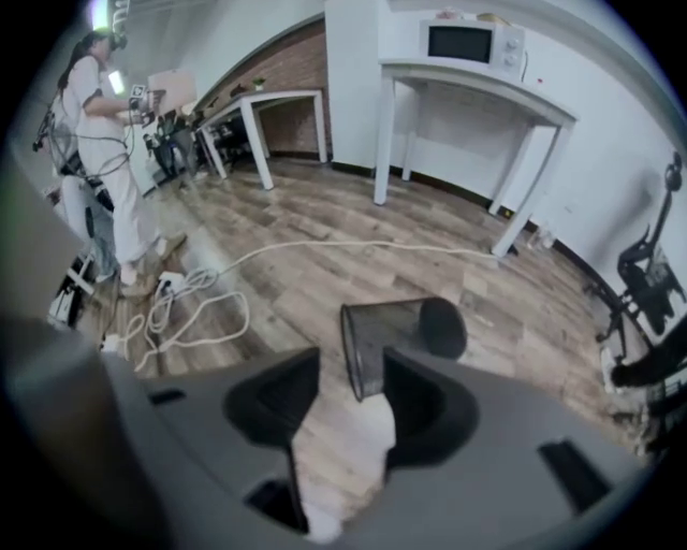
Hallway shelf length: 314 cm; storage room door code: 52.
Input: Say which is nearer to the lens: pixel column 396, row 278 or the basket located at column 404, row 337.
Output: Comparing pixel column 396, row 278 with the basket located at column 404, row 337, the nearer to the camera is the basket located at column 404, row 337.
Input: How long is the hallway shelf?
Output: The hallway shelf is 314 cm long.
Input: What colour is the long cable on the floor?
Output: The long cable on the floor is white.
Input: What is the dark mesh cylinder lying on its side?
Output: It is a mesh wastebasket.
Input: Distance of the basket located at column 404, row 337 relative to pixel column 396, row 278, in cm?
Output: Measured in 3D, the distance from pixel column 396, row 278 to the basket located at column 404, row 337 is 35.1 centimeters.
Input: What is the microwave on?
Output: The microwave is on a tall white table.
